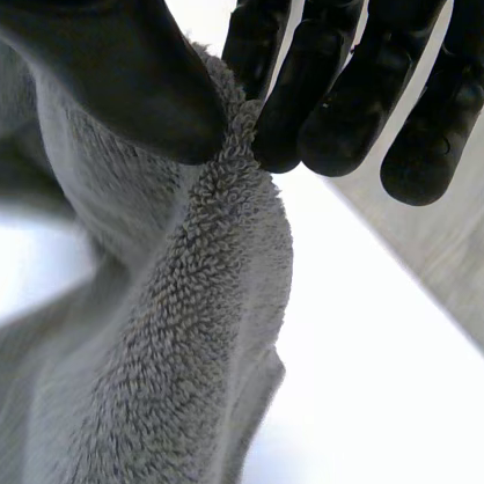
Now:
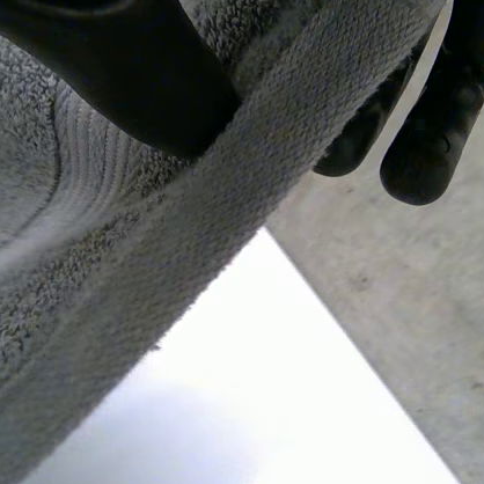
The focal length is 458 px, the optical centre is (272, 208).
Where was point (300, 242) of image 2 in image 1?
[479, 318]
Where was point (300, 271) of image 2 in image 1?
[482, 351]
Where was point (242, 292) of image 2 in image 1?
[429, 388]
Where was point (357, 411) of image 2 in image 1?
out of view
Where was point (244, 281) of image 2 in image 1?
[428, 374]
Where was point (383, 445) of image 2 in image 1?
out of view
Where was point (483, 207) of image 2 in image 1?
out of view
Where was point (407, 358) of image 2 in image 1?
out of view
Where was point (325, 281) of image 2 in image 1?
out of view
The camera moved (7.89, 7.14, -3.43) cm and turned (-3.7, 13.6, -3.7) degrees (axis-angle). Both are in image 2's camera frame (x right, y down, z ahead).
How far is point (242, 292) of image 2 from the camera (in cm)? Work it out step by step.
In image 1: (429, 388)
Lens distortion: small
With the camera's turn undone = (429, 388) rotated by (3.7, -13.6, 3.7) degrees = (303, 353)
Parallax in x = 303 - 242 = 61 px
Pixels from centre = 303 - 272 = 31 px
Depth = (focal length * move right - pixels from centre * move ahead) / parallax = (458 * 7.89 - 31 * (-3.43)) / 61 = (3613.62 - (-106.33)) / 61 = 3719.95 / 61 = 61.0 cm
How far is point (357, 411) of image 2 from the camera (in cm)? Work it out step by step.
In image 1: out of view, so can't triangulate
Depth: about 58.5 cm
